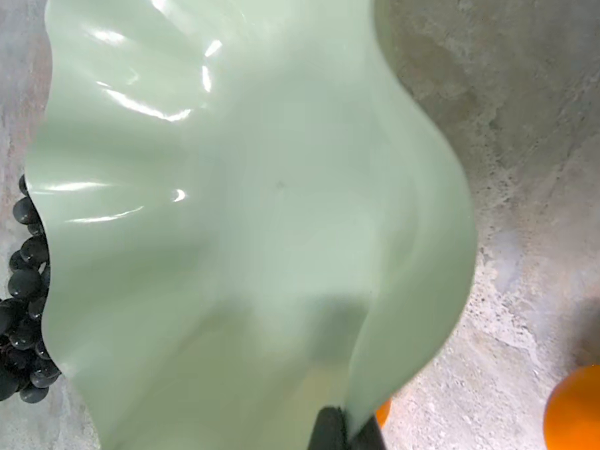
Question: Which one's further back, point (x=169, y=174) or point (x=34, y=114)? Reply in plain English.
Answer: Point (x=34, y=114) is farther.

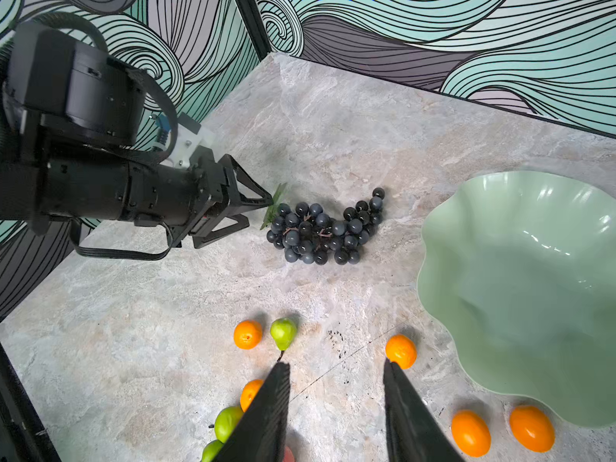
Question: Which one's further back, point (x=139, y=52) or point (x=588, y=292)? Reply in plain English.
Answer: Point (x=139, y=52) is farther.

